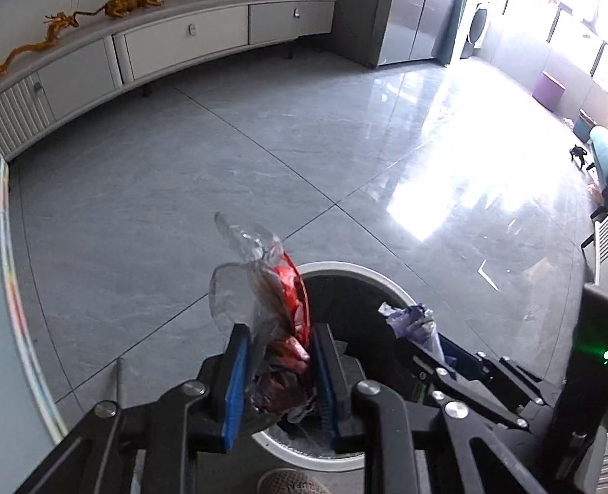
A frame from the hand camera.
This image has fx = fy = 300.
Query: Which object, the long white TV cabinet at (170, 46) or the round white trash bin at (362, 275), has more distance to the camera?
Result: The long white TV cabinet.
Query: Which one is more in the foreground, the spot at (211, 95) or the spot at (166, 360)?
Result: The spot at (166, 360).
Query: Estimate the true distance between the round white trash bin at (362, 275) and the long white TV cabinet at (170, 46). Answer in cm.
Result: 114.8 cm.
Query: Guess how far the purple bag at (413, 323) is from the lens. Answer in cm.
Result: 19.7 cm.
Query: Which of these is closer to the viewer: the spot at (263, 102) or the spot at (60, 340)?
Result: The spot at (60, 340).
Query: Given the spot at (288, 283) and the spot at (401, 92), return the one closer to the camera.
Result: The spot at (288, 283).
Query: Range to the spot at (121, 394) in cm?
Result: 43.7 cm.
